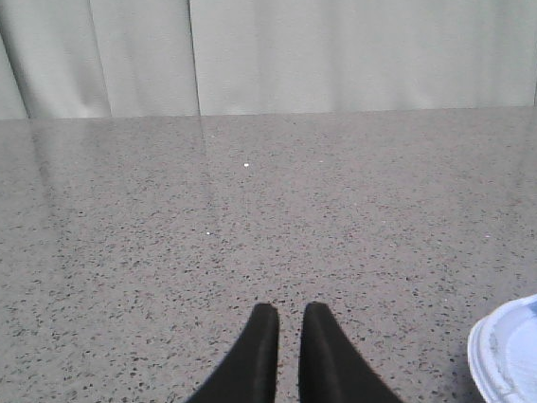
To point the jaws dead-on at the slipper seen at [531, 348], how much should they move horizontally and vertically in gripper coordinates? The gripper should go 9.9 cm to the right and 5.0 cm down.
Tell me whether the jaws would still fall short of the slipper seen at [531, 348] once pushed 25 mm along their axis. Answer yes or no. Yes
